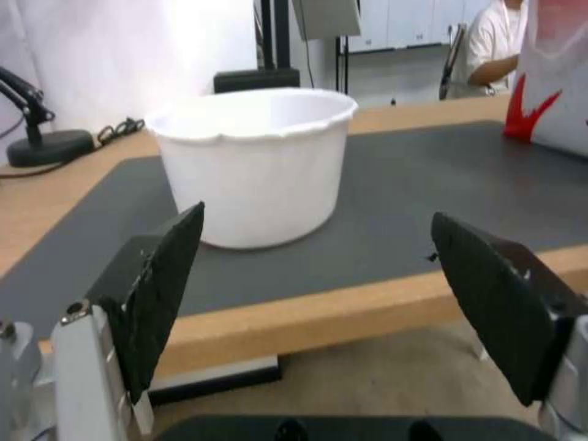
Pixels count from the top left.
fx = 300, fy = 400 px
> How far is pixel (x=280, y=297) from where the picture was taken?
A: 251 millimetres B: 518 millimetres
A: 251 millimetres
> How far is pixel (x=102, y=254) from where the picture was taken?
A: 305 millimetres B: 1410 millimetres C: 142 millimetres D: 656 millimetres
A: 305 millimetres
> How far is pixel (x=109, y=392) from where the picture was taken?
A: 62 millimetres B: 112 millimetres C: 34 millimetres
A: 62 millimetres
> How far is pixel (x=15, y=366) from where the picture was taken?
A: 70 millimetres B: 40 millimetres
A: 70 millimetres
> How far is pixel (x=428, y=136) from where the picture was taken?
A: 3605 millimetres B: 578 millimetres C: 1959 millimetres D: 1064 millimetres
B: 578 millimetres
